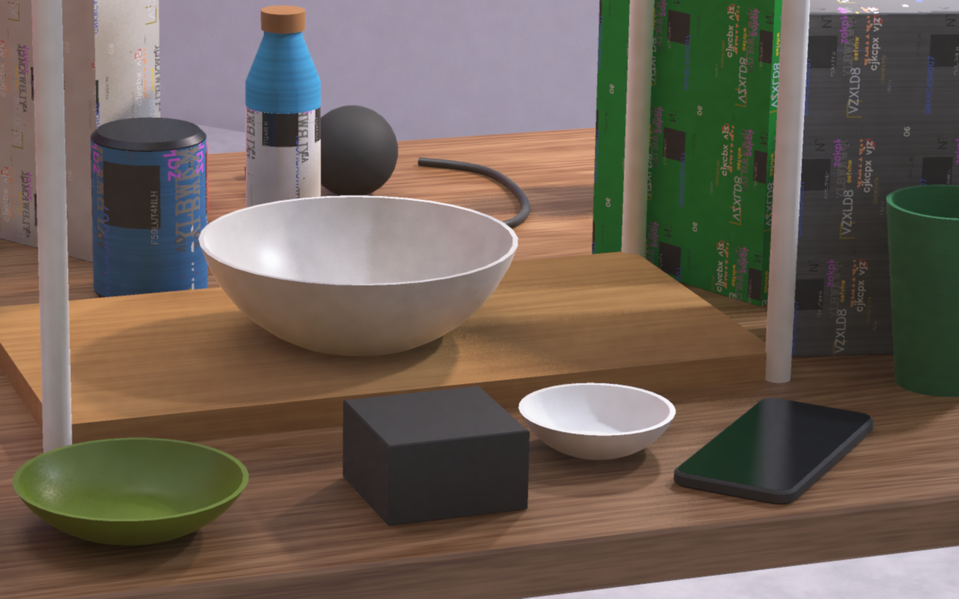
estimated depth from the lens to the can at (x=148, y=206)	1.93 meters
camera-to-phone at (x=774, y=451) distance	1.69 meters
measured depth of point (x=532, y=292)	1.94 meters
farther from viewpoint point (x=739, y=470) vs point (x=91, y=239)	point (x=91, y=239)
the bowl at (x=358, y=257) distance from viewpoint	1.92 meters
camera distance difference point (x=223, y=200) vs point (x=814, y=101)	0.37 meters
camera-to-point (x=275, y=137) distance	2.05 meters
